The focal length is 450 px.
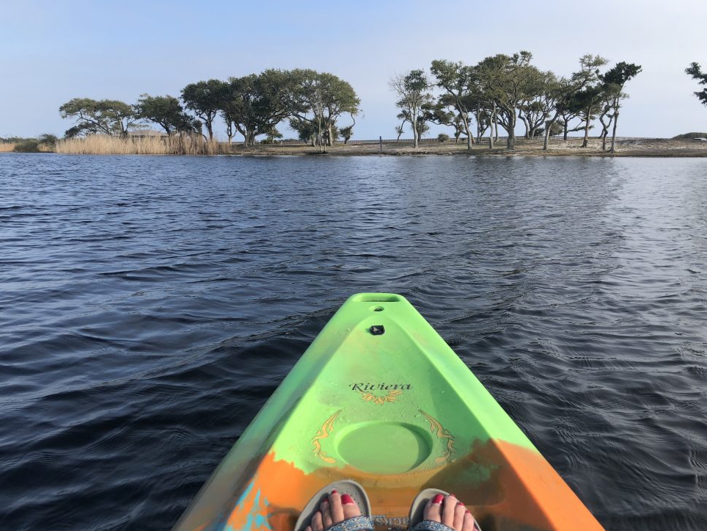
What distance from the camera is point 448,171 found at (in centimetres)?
3135

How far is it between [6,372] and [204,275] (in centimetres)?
339

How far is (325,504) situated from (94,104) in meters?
89.2

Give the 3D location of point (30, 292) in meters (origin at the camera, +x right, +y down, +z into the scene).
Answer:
(-4.56, 0.38, 6.49)

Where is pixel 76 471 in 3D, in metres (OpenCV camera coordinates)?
(-1.81, 1.35, 3.01)

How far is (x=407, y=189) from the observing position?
21330 mm

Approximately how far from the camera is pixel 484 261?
27.7 ft

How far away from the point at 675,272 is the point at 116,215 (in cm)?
1370

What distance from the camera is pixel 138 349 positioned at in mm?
4776

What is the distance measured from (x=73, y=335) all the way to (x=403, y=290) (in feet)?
13.7

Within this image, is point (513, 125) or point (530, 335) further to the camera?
point (513, 125)

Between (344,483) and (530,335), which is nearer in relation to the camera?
(344,483)

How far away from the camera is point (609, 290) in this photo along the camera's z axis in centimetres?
661

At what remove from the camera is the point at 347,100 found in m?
62.2

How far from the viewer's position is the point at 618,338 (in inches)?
197

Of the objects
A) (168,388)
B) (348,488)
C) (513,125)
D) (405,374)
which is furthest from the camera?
(513,125)

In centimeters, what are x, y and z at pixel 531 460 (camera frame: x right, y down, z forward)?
(91, 99, 229)

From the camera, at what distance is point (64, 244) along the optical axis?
937 centimetres

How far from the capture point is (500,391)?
3956mm

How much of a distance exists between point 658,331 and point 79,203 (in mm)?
16521

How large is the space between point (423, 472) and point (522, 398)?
188 cm

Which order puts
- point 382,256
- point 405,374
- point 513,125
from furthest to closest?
point 513,125, point 382,256, point 405,374

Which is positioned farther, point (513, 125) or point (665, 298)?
point (513, 125)
